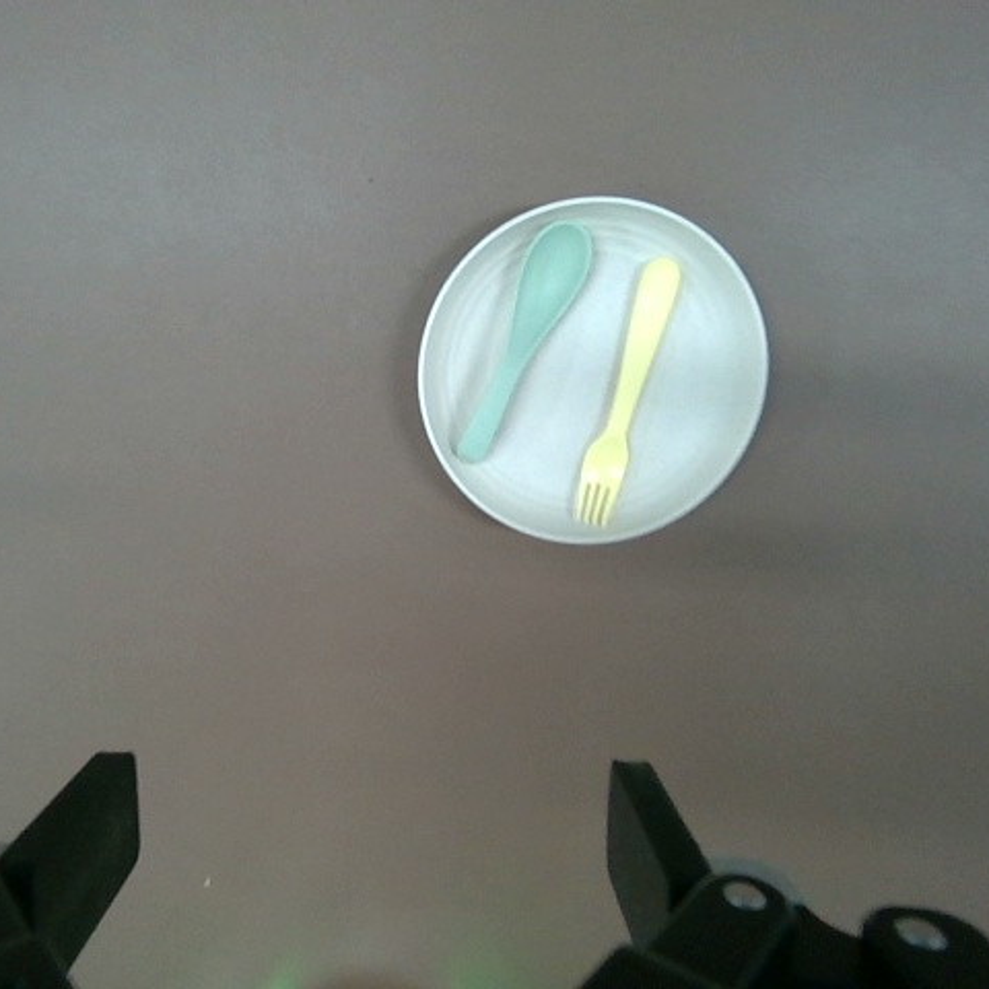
Query: Lateral shift needed to align the end effector with the fork @ <658, 283>?
Result: Looks like 5.7 inches right.
Query: Check the distance from my fingertips to the spoon @ <557, 262>.
Result: My estimate: 14.1 inches.
Query: Is the plate @ <699, 406> inside 9.4 inches of the manipulator's finger tips? Return a boolean.
Result: false
Query: Looking through the wrist camera, do I go up or down to face the fork @ <658, 283> head-on?
Result: Direction: up.
Query: From the tips of the fingers, how far forward along the approach axis is the fork @ <658, 283>?
Result: Approximately 12.1 inches.
